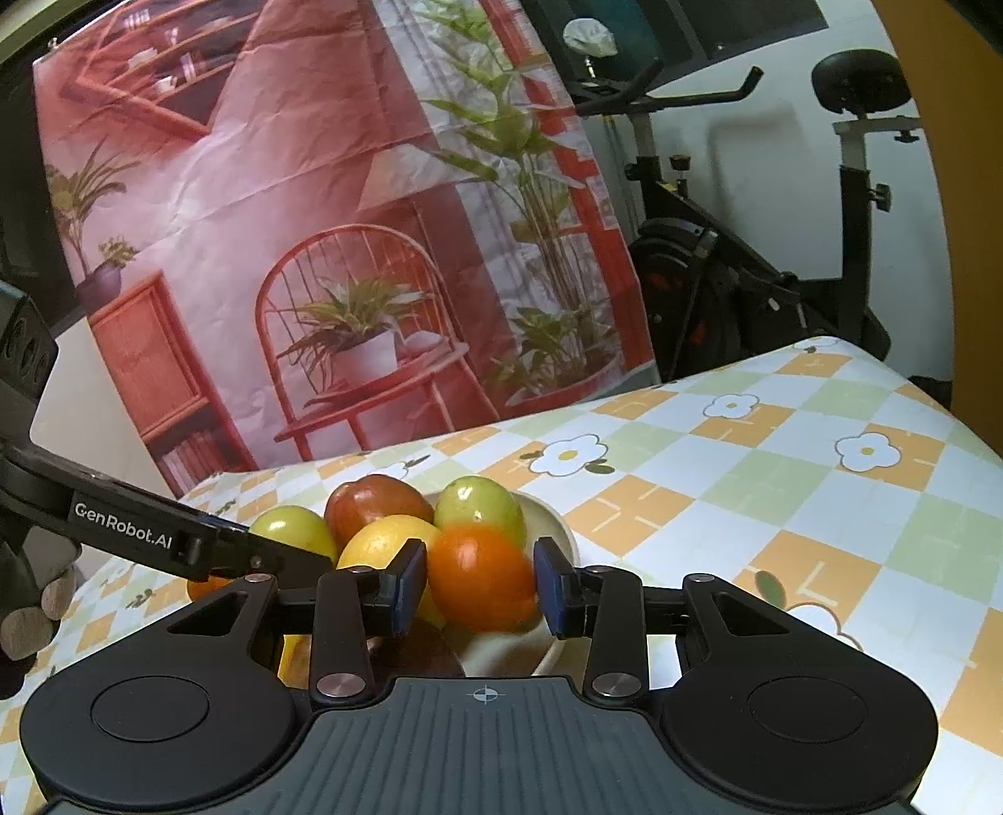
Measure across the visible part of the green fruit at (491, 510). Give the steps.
Physical size ≈ 4.3 cm
Opposite edges: (439, 497), (524, 519)
Size in pixels = √((524 − 439)² + (519 − 497)²) = 88 px
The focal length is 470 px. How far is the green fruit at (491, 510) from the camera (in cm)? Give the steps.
Distance from the camera = focal length × physical size / size in pixels = 470 × 4.3 / 88 = 23.0 cm
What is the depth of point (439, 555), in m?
0.14
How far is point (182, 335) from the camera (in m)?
0.80
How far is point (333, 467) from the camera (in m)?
0.51
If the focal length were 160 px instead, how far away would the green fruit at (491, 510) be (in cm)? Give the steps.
Distance from the camera = focal length × physical size / size in pixels = 160 × 4.3 / 88 = 7.8 cm
